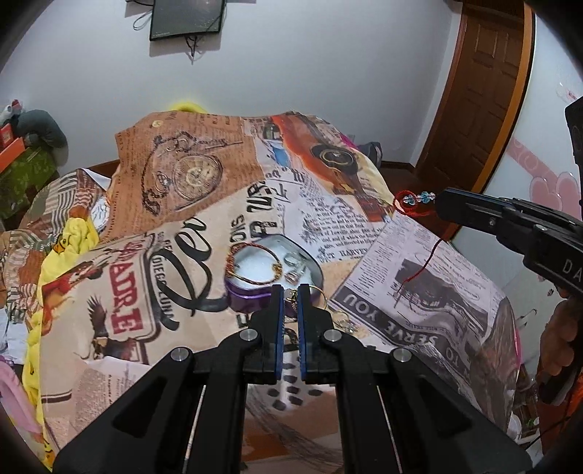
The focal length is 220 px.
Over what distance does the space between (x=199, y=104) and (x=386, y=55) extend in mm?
1361

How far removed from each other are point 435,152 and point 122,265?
89.76 inches

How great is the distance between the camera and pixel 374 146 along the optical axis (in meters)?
1.495

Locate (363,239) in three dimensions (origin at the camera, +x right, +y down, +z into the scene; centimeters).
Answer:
(10.8, 0.6, 32.9)

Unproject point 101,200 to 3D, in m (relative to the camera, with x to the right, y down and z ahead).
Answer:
(-0.552, -0.100, 0.467)

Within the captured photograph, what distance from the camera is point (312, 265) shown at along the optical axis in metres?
0.241

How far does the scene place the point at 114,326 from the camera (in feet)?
0.561

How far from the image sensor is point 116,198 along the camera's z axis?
43.2 centimetres

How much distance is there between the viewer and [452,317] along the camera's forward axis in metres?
0.207

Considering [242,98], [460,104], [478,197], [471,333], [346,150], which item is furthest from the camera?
[460,104]

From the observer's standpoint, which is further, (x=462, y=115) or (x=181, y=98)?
(x=462, y=115)

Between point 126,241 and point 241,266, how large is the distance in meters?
0.286

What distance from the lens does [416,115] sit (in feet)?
5.317

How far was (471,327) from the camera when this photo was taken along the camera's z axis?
7.95 inches

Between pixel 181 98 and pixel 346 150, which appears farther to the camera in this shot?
pixel 181 98

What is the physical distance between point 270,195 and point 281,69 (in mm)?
1194

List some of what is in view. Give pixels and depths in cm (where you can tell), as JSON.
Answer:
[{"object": "purple tin", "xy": [251, 291], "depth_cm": 20.2}, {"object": "red bead string", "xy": [415, 198]}]

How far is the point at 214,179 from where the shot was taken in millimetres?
494
